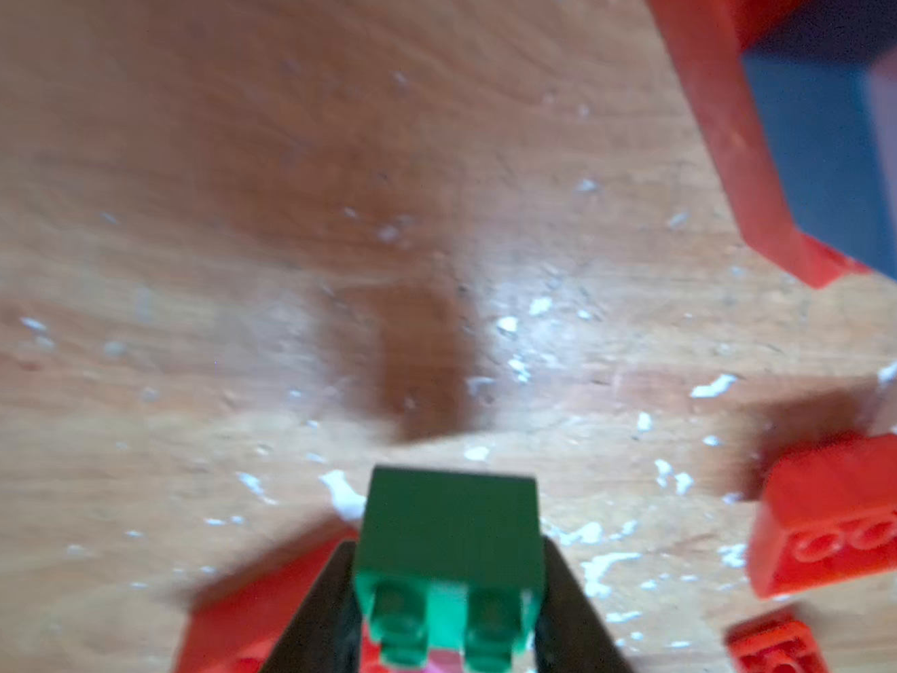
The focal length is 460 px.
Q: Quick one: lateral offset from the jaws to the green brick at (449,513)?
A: Right 0.2 cm.
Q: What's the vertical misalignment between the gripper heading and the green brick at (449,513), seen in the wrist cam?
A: Up 1.5 cm.
